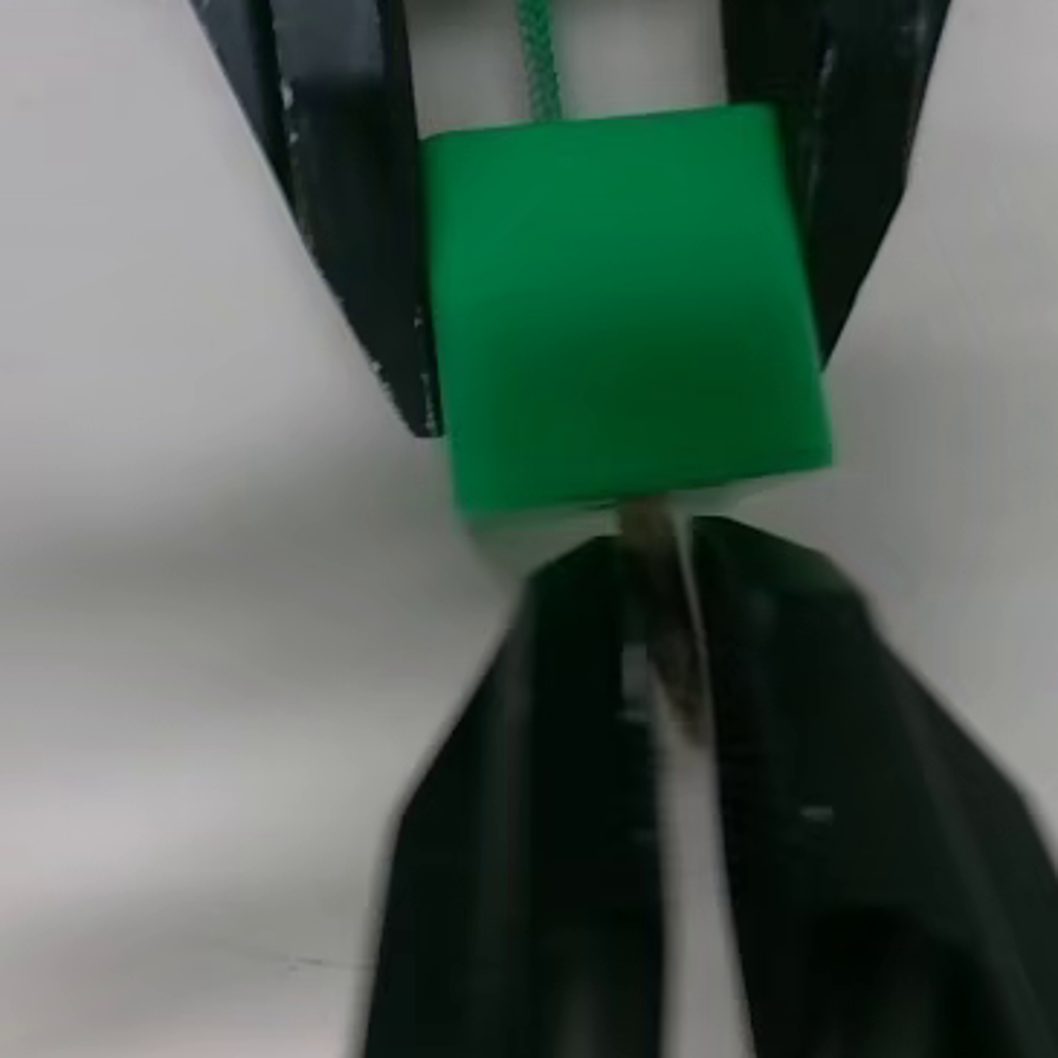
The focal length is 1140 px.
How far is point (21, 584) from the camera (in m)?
0.107
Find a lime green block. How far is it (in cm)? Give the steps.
Position in the image: (621, 308)
Edge pixels: (599, 121), (646, 495)
Apparent size = sqrt((646 - 599)^2 + (495 - 121)^2) = 377 px
True size: about 2.9 cm
Distance from the camera = focal length * true size / apparent size = 1140 * 2.9 / 377 = 8.8 cm
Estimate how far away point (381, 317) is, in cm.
8.7
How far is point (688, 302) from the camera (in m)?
0.084
